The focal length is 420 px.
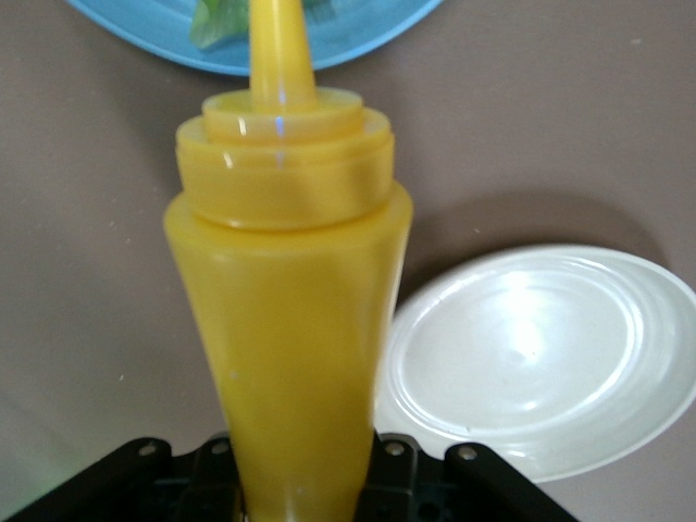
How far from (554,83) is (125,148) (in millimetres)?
210

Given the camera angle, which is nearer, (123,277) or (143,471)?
(143,471)

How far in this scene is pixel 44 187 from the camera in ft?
0.732

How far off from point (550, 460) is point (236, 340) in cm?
29.7

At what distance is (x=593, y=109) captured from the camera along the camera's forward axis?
198mm

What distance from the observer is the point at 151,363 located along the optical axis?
29.1 centimetres

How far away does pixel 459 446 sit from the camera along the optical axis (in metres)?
0.114

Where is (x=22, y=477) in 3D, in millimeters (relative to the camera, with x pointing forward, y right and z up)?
(368, -289, -189)

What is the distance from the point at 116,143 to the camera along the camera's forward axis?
0.210 metres

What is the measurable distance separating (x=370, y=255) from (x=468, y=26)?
0.364 feet

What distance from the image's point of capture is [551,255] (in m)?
0.218

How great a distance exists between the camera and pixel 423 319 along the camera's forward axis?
0.834 feet

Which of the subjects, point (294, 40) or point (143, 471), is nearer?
point (143, 471)

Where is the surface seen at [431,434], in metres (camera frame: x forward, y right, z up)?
(0.302, 0.058, -0.124)

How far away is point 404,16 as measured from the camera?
15.9cm

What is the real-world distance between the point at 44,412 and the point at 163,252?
19.2cm

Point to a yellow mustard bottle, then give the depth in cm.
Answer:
(285, 326), 8.8 cm

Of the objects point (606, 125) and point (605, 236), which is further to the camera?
point (605, 236)
